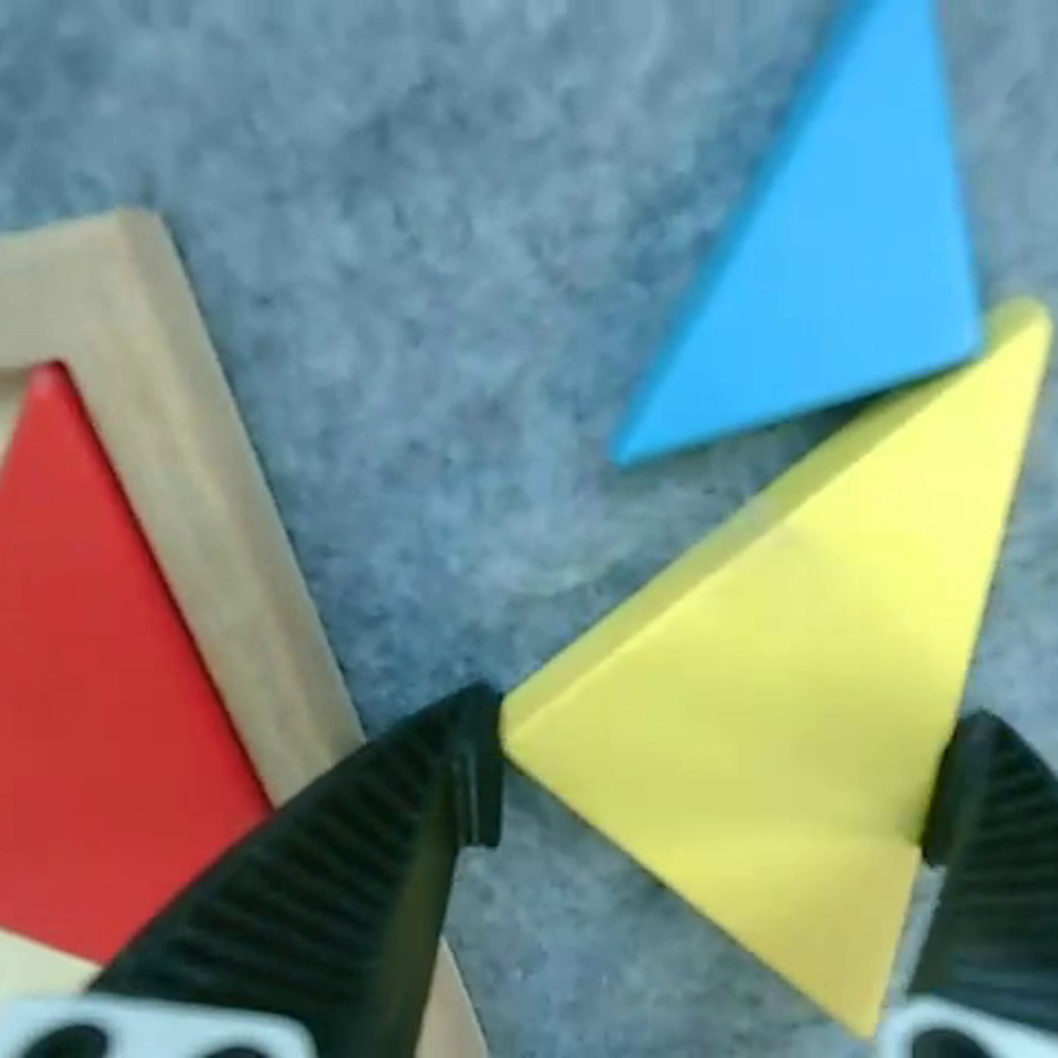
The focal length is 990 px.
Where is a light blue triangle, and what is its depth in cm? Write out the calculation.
Pixel: (829, 243)
Edge pixels: (739, 213), (980, 341)
Size in pixels = sqrt((980 - 739)^2 + (341 - 213)^2) = 273 px
Physical size ≈ 2.4 cm
Depth = focal length * physical size / size in pixels = 990 * 2.4 / 273 = 8.7 cm
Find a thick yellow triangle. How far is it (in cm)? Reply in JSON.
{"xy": [785, 728], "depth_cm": 10.5}
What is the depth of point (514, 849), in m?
0.124
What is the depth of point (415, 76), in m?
0.085
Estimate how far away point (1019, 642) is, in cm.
11.2
